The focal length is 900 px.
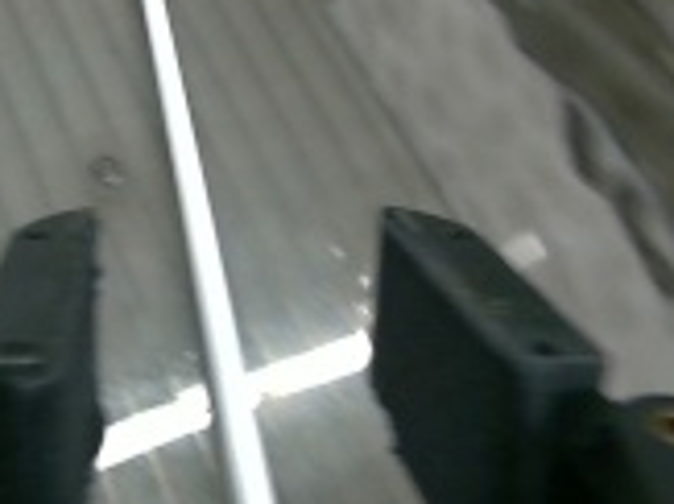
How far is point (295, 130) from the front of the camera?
0.718ft

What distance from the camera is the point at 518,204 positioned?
228 mm

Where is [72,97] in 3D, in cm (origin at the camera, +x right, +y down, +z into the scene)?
(-6.3, -3.7, 20.8)

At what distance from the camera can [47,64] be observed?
0.210 metres

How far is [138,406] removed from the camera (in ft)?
0.585

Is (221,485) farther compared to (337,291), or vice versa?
(337,291)

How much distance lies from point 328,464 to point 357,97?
0.306ft

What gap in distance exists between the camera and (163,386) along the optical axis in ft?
0.596

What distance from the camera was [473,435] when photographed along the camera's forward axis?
0.272 ft

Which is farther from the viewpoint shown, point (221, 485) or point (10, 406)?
point (221, 485)

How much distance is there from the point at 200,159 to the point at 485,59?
3.34 inches

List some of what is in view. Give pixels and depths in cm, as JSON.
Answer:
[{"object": "chopstick", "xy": [179, 159], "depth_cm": 20.6}]

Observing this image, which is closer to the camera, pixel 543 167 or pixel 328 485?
pixel 328 485

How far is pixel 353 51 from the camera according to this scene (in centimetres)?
23.4

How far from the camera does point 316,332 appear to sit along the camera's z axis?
196 millimetres

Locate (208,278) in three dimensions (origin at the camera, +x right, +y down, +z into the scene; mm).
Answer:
(-28, 6, 195)

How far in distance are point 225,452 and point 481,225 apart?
0.084 m

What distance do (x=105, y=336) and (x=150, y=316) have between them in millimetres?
11
